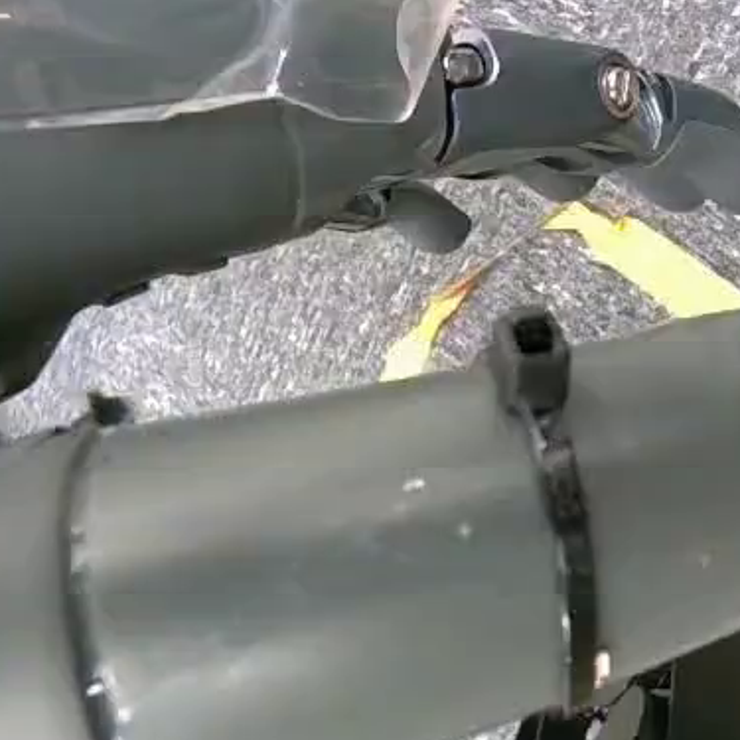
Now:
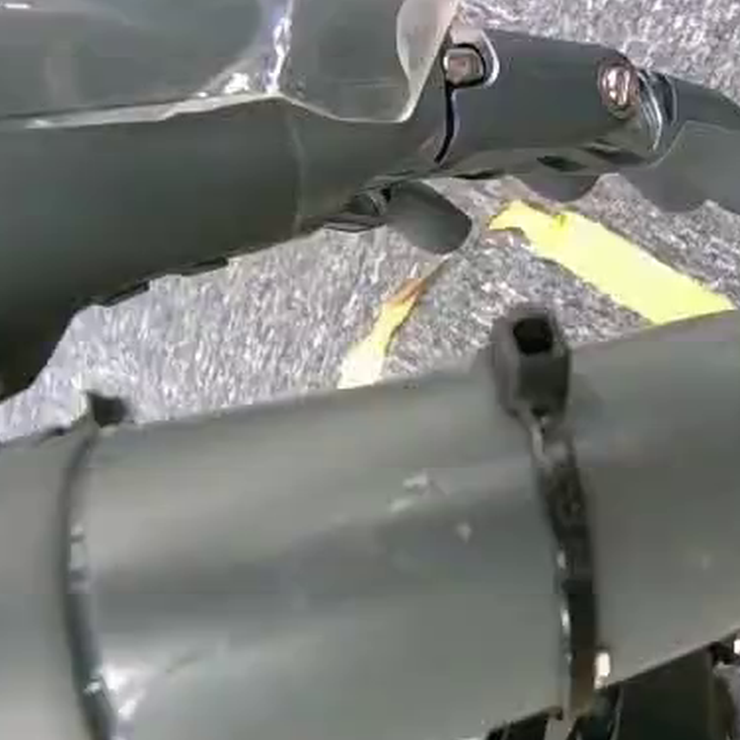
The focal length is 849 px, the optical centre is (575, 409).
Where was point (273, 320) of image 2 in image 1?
[320, 302]
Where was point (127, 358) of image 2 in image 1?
[172, 328]
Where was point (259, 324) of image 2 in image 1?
[306, 305]
